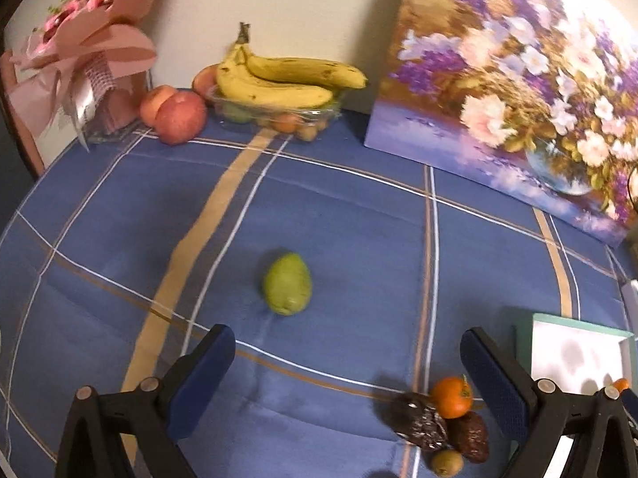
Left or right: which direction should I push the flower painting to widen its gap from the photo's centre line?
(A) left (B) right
(B)
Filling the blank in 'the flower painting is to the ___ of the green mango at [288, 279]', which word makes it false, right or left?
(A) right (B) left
(B)
